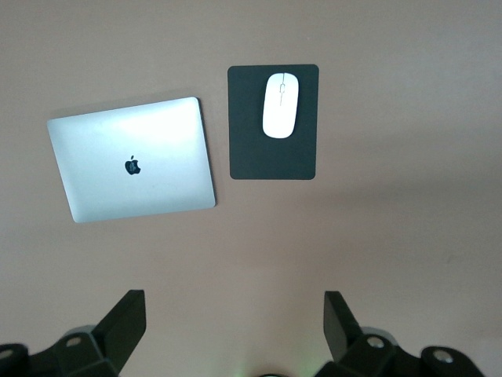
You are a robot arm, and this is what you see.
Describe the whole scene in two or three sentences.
A closed silver laptop with a dark Apple logo lies slightly tilted on a plain, light beige surface. To its right, a white mouse rests on a dark rectangular pad. Two black gripper fingers reach in from the bottom edge of the view.
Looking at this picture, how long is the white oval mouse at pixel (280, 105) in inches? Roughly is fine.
4 inches
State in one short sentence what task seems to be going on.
A robot gripper seems to be arranging a computer mouse and mouse pad beside a laptop.
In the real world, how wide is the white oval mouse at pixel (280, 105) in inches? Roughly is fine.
2 inches
